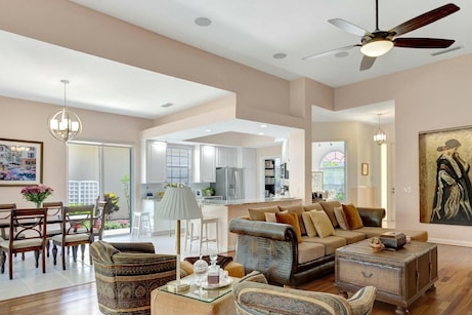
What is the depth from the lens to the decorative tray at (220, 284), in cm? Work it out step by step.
Edges: (200, 284), (233, 281)
Physical size across the line of sight ≈ 25.4 cm
Size in pixels = √((233 − 200)² + (284 − 281)²) = 33 px
Focal length ≈ 310 px
Depth = focal length × physical size / size in pixels = 310 × 25.4 / 33 = 238.6 cm
